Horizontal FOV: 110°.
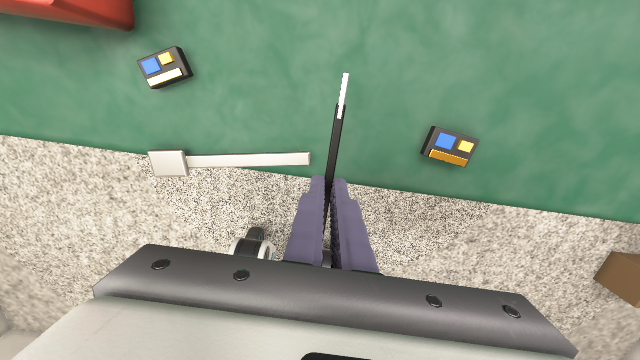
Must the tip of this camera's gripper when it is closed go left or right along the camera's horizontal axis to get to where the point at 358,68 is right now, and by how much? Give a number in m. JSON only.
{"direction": "right", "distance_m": 0.036}

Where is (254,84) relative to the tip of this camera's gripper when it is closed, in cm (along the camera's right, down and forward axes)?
(-8.1, -11.6, 5.1)

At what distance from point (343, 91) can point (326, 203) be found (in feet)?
0.316

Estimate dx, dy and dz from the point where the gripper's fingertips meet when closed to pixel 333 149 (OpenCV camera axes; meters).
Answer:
(0.005, -0.033, -0.016)

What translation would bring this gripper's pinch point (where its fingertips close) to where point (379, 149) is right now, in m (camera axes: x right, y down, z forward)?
(0.066, -0.045, 0.072)

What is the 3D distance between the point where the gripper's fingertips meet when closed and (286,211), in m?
0.940

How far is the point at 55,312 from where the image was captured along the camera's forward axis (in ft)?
4.602

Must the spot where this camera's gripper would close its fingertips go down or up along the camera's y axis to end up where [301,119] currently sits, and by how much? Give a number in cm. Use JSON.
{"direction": "up", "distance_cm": 7.9}

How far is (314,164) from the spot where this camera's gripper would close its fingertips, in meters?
0.086

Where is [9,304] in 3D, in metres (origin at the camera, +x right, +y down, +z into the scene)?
(-1.890, 0.758, 1.391)

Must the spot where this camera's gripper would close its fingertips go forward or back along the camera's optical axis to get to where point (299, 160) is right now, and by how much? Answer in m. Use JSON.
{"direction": "forward", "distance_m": 0.073}

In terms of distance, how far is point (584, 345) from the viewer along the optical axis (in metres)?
1.366

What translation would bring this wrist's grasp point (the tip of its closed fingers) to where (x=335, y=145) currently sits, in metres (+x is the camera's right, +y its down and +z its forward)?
(0.006, -0.037, -0.017)

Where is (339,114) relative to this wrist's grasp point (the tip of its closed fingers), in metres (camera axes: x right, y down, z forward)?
(0.009, -0.060, -0.026)

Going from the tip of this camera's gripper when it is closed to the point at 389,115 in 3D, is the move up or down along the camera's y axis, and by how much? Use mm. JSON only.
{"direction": "up", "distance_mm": 83}

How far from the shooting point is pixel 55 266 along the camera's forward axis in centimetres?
128.0

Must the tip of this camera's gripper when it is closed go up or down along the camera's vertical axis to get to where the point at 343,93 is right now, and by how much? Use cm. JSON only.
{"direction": "up", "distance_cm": 7.5}

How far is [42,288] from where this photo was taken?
4.393 ft
